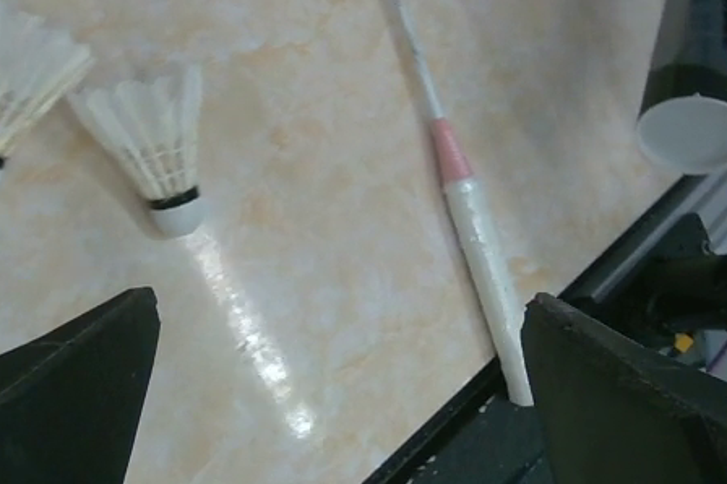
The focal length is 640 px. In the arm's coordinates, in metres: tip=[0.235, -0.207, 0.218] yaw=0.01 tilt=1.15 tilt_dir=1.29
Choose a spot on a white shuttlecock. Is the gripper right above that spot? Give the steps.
White shuttlecock: at (15, 65)
Going straight down, the gripper lands at: (122, 331)
Error right in the image ≈ -0.065 m
Error up in the image ≈ 0.107 m
Image right, in the arm's axes = (cos(yaw), sin(yaw)) = (cos(0.01), sin(0.01)) = (1.000, 0.010)
Image up, in the arm's axes = (-sin(yaw), cos(yaw)) = (-0.010, 1.000)
Move = error right × image right + error up × image up = -0.065 × (1.000, 0.010) + 0.107 × (-0.010, 1.000) = (-0.066, 0.106) m
Target = tip + move = (0.235, -0.207) + (-0.066, 0.106) = (0.169, -0.101) m
Distance to move = √((-0.066)² + 0.106²) = 0.125 m
Lined up (within 0.02 m)? 0.125 ≥ 0.02, so no
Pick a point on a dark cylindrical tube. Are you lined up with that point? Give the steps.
Dark cylindrical tube: at (696, 129)
Going straight down, the gripper lands at: (122, 331)
Error right in the image ≈ 0.303 m
Error up in the image ≈ 0.125 m
Image right, in the arm's axes = (cos(yaw), sin(yaw)) = (cos(0.01), sin(0.01)) = (1.000, 0.010)
Image up, in the arm's axes = (-sin(yaw), cos(yaw)) = (-0.010, 1.000)
Move = error right × image right + error up × image up = 0.303 × (1.000, 0.010) + 0.125 × (-0.010, 1.000) = (0.302, 0.128) m
Target = tip + move = (0.235, -0.207) + (0.302, 0.128) = (0.537, -0.079) m
Distance to move = √(0.302² + 0.128²) = 0.328 m
Lined up (within 0.02 m)? 0.328 ≥ 0.02, so no
